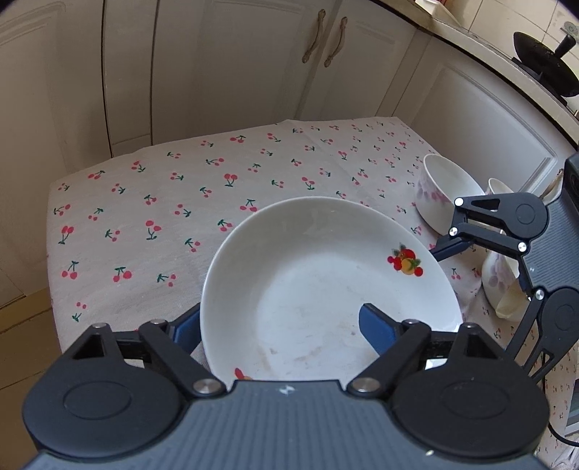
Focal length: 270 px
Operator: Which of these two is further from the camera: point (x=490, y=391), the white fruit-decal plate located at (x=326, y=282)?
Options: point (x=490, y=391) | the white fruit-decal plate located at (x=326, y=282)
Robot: the white fruit-decal plate located at (x=326, y=282)
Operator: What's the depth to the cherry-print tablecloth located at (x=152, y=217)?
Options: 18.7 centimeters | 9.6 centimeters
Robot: 18.7 centimeters
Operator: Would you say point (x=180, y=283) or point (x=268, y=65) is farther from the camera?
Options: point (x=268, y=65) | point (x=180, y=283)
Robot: point (x=268, y=65)
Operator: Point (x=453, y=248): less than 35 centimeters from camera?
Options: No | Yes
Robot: Yes
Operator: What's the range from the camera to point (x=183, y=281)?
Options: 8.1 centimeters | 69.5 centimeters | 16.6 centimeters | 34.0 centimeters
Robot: 16.6 centimeters
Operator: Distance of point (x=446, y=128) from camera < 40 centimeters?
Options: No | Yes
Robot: No
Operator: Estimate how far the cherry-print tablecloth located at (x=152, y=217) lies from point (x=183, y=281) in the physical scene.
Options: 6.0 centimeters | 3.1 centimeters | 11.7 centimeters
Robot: 6.0 centimeters
